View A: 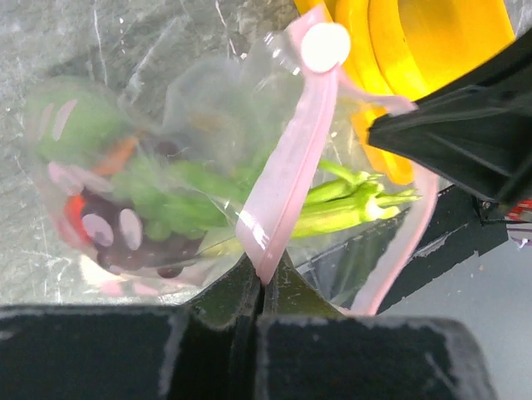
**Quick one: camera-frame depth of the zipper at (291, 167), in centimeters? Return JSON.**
{"answer_cm": 13.6}

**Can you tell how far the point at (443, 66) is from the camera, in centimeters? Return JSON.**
{"answer_cm": 48.6}

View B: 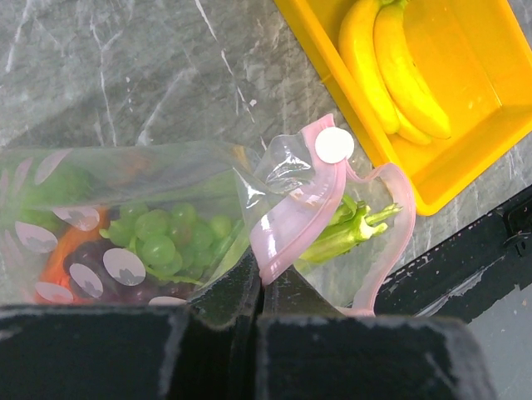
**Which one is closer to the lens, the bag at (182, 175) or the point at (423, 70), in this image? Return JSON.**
{"answer": "bag at (182, 175)"}

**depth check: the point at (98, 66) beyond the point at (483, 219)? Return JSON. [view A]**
{"answer": false}

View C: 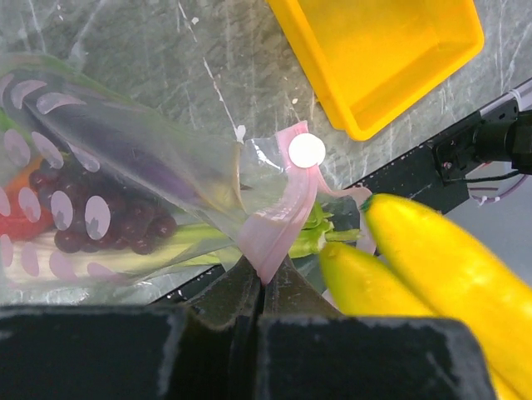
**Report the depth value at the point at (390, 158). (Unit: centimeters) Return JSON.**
{"answer_cm": 50.8}

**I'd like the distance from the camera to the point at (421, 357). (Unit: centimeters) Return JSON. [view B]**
{"answer_cm": 3.1}

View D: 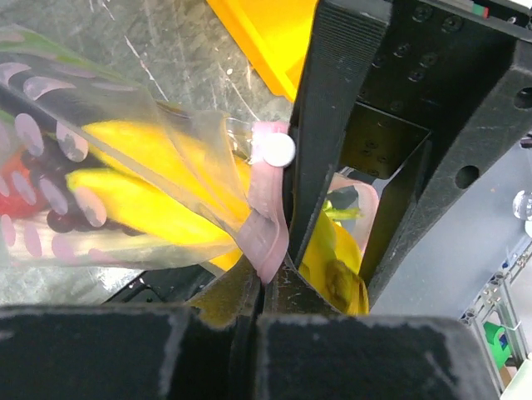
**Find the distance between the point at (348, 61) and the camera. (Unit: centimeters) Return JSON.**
{"answer_cm": 11.5}

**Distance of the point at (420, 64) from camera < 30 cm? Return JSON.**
{"answer": true}

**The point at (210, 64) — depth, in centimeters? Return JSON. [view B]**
{"answer_cm": 38.5}

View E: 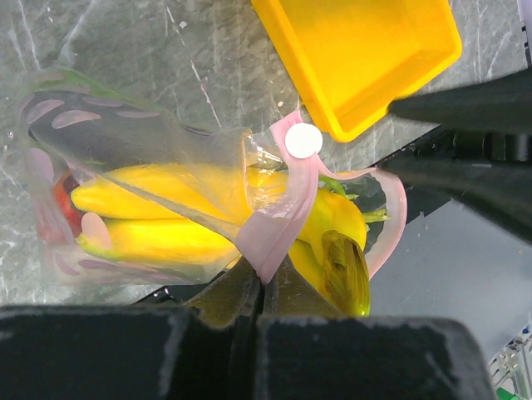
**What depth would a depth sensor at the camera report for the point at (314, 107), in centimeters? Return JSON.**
{"answer_cm": 44.1}

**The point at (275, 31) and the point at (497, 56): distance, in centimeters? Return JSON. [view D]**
{"answer_cm": 39.0}

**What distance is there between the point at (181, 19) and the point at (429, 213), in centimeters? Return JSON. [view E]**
{"answer_cm": 46.2}

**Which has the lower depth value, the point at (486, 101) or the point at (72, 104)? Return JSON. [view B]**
{"answer": "point at (72, 104)"}

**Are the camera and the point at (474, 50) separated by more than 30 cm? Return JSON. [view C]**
{"answer": true}

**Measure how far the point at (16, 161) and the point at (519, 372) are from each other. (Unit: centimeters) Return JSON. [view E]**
{"answer_cm": 96.9}

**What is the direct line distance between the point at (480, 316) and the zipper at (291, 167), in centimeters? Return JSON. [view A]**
{"answer_cm": 56.3}

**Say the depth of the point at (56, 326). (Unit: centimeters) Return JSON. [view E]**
{"answer_cm": 3.4}

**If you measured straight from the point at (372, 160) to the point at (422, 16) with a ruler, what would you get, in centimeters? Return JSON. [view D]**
{"answer_cm": 8.0}

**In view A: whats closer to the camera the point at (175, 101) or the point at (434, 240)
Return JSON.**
{"answer": "point at (175, 101)"}

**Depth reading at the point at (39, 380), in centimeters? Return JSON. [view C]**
{"answer_cm": 3.1}

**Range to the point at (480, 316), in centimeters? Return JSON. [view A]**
{"answer_cm": 54.7}

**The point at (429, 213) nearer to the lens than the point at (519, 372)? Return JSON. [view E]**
{"answer": true}

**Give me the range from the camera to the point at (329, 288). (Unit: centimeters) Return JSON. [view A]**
{"answer_cm": 45.9}

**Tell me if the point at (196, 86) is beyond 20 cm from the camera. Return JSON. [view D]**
{"answer": true}

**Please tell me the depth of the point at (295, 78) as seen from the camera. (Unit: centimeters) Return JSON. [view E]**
{"answer_cm": 43.9}

